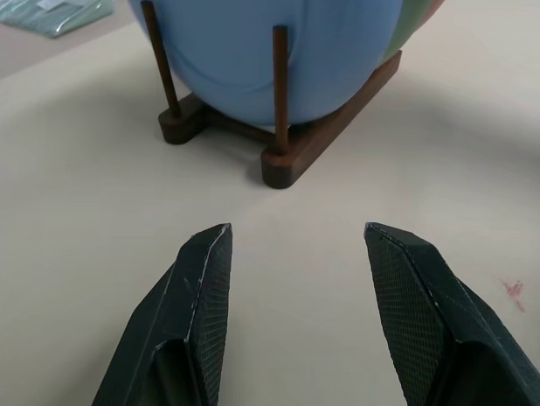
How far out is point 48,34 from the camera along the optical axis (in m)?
0.45

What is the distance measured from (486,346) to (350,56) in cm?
16.3

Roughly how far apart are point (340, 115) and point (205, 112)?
106 mm

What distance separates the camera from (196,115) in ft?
0.88

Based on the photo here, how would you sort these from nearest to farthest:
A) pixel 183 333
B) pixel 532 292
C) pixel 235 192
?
1. pixel 183 333
2. pixel 532 292
3. pixel 235 192

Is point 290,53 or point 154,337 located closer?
point 154,337

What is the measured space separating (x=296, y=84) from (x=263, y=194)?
0.07 meters

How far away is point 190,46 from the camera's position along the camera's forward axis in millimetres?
219

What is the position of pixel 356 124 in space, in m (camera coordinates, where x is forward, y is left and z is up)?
(0.279, -0.069, 0.063)

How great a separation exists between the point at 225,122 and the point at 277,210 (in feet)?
0.31

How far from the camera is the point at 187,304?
6.4 cm

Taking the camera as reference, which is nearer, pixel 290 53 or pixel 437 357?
pixel 437 357

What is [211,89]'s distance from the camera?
0.777ft

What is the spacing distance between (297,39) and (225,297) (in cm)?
14.1

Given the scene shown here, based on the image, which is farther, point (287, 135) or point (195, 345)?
point (287, 135)

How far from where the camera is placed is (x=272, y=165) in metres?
0.22

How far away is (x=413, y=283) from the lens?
0.07 metres

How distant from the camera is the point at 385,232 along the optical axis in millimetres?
91

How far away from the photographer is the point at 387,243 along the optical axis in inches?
3.35

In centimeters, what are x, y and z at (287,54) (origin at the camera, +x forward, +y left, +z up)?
(18.0, -0.9, 7.7)

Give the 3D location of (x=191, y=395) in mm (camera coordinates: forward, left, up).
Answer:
(63, 15, -36)

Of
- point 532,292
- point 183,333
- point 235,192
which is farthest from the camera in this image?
point 235,192

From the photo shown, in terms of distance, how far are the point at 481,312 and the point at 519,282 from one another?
14.3 centimetres
